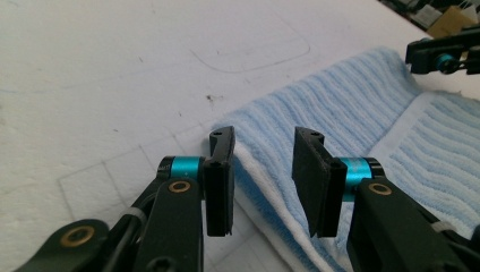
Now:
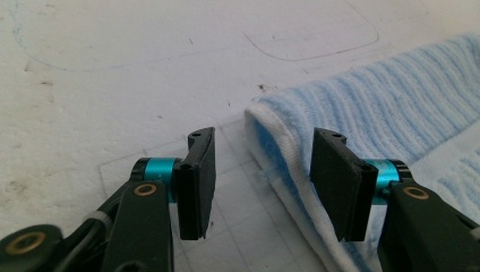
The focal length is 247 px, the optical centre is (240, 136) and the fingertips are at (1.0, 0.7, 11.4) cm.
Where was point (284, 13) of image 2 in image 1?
[226, 30]
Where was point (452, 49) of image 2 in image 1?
[371, 62]
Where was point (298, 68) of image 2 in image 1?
[241, 79]
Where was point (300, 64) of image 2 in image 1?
[243, 75]
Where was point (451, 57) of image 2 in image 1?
[371, 68]
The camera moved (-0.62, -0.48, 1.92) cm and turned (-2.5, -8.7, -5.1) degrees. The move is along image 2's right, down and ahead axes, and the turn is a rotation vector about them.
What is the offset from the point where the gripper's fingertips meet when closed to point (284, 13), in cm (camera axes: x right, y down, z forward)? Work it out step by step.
In image 1: (226, 30)
Lens distortion: small
With the camera's turn undone = (226, 30) rotated by (2.5, 8.7, 5.1) degrees = (274, 17)
Shift in x = 274 - 284 = -10 px
Pixels from centre = 274 - 240 = 34 px
Depth = (focal length * move right - pixels from centre * move ahead) / shift = (247 * (-0.62) - 34 * 1.92) / (-10) = (-153.14 - 65.28) / (-10) = -218.42 / (-10) = 21.8 cm
Right of the camera: about 4.0 cm
Down from the camera: about -11.0 cm
Offset = (right, down, depth) - fingertips = (4.0, -11.0, 21.8) - (1.0, 0.7, 11.4) = (3.0, -11.7, 10.4) cm
If I closed now, would that point be between the fingertips? no
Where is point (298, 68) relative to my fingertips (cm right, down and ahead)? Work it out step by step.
In image 1: (241, 79)
Lens distortion: small
With the camera's turn undone = (241, 79) rotated by (2.5, 8.7, 5.1) degrees = (285, 69)
Shift in x = 285 - 298 = -13 px
Pixels from centre = 285 - 240 = 45 px
Depth = (focal length * move right - pixels from centre * move ahead) / shift = (247 * (-0.62) - 45 * 1.92) / (-13) = (-153.14 - 86.4) / (-13) = -239.54 / (-13) = 18.4 cm
Right of the camera = (x - centre x) * depth / focal length = (298 - 240) * 18.4 / 247 = 4.3 cm
Down from the camera = (y - centre y) * depth / focal length = (68 - 136) * 18.4 / 247 = -5.1 cm
Offset = (right, down, depth) - fingertips = (4.3, -5.1, 18.4) - (1.0, 0.7, 11.4) = (3.3, -5.8, 7.0) cm
If I closed now, would that point be between the fingertips? no
